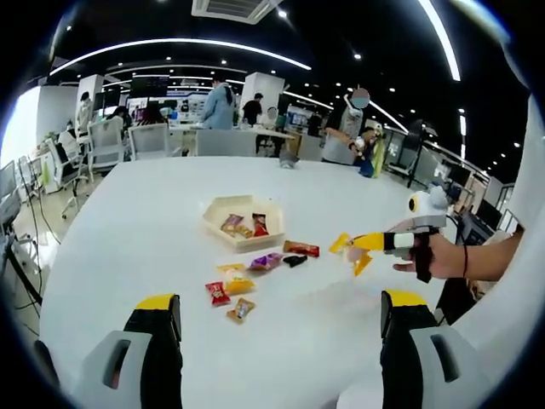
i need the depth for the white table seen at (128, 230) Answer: Approx. 33.0 centimeters
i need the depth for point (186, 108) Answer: Approx. 513.8 centimeters
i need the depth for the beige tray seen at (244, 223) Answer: Approx. 45.6 centimeters
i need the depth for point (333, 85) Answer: Approx. 452.6 centimeters
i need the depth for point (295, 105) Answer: Approx. 538.2 centimeters
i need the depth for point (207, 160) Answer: Approx. 91.0 centimeters
